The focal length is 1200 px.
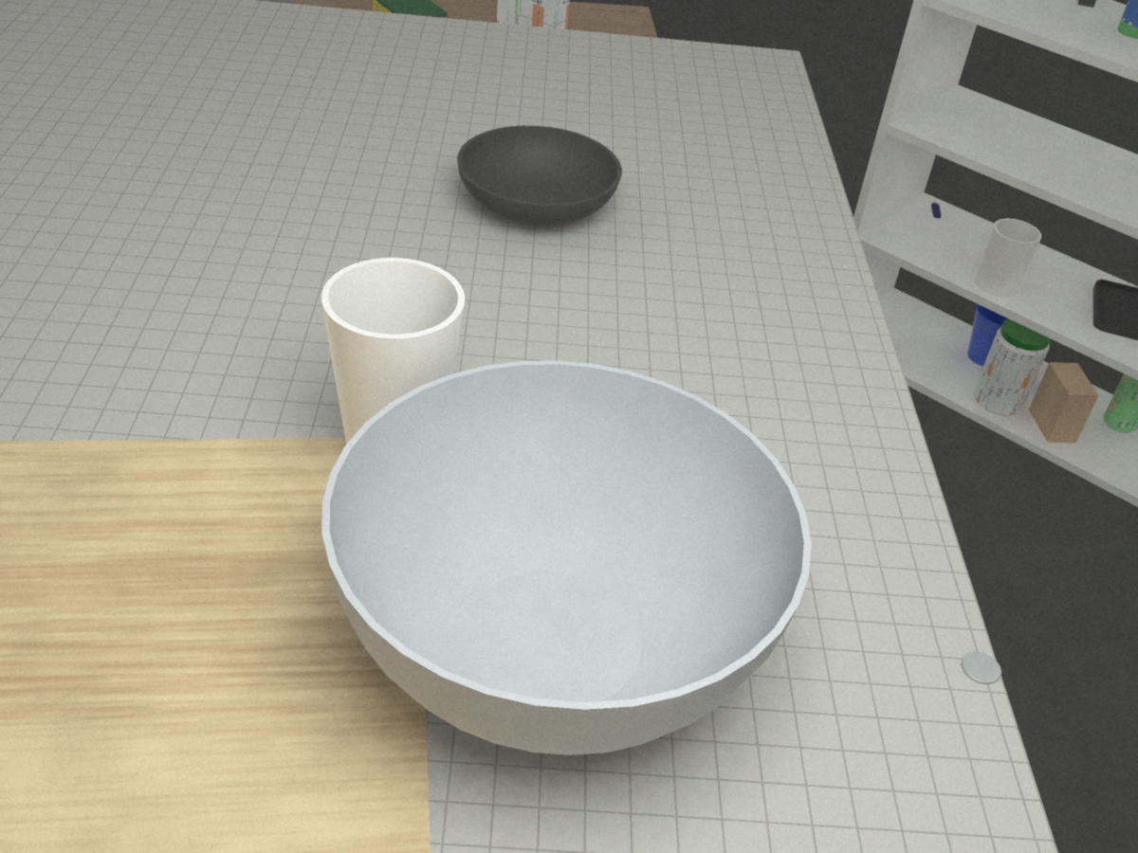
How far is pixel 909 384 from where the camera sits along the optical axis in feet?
6.493

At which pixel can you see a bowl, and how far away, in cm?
[539, 173], 86.9 cm

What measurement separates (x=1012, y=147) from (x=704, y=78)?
3.014 ft

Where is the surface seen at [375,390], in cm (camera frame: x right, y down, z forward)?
(-9.1, -1.7, 56.4)

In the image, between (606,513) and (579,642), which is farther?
(606,513)

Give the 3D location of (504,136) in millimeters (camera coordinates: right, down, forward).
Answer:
(-47, -208, 862)

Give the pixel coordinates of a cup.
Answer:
(389, 310)

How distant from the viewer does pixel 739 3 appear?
3.236 meters

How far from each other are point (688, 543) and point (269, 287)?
33.0cm

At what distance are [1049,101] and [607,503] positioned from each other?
2.729 meters

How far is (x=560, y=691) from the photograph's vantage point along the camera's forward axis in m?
0.523

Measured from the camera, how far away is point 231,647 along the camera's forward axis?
0.530 metres

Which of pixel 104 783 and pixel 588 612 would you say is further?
pixel 588 612

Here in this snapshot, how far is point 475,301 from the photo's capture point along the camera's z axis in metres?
0.750

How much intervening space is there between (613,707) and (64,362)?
0.411 meters

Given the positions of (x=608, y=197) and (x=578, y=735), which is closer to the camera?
(x=578, y=735)

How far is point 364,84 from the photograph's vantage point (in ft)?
3.181

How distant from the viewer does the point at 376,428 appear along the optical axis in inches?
20.75

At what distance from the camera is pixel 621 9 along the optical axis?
1.769 metres
